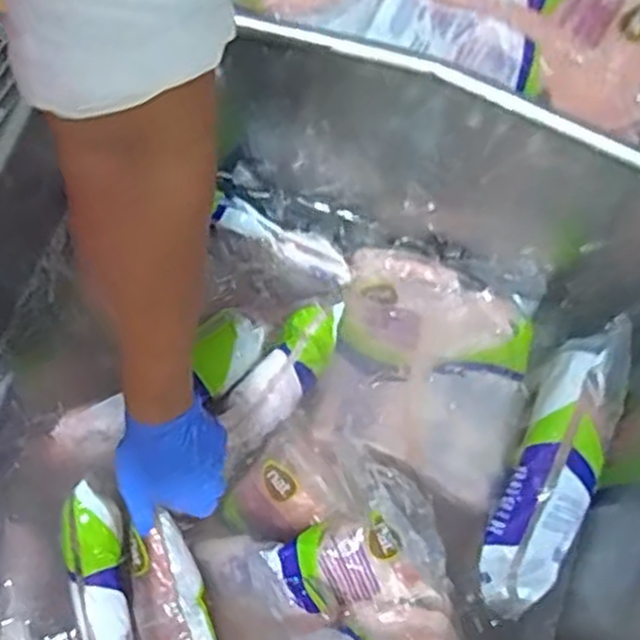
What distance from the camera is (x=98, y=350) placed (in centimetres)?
80.2

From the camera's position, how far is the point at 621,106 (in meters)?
0.886

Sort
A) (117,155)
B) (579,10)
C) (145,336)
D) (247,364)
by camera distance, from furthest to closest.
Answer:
(579,10) → (247,364) → (145,336) → (117,155)

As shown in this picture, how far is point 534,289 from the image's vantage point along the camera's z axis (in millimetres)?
918

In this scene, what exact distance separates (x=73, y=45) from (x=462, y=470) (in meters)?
0.655

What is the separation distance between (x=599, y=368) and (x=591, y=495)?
0.129 metres

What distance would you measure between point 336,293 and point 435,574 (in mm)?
329

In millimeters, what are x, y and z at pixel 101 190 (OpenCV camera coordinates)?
(-117, -66, 403)

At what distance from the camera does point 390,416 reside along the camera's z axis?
2.844 ft

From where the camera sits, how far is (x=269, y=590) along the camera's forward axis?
72.4 cm

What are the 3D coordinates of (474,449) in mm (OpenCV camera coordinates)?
(167, 150, 864)

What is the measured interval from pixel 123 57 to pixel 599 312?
27.67 inches

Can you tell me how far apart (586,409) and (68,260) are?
22.21 inches

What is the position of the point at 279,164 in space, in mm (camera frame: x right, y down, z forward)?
(-53, -164, 897)

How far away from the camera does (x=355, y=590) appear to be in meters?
0.722

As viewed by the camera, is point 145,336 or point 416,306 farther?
point 416,306

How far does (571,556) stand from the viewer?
78.9 cm

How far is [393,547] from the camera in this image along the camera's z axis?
28.14 inches

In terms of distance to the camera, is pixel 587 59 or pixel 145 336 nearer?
pixel 145 336

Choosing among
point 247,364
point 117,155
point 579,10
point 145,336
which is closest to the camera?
point 117,155

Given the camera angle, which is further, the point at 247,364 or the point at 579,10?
the point at 579,10

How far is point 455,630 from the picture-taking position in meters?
0.744

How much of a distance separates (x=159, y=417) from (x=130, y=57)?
0.794ft
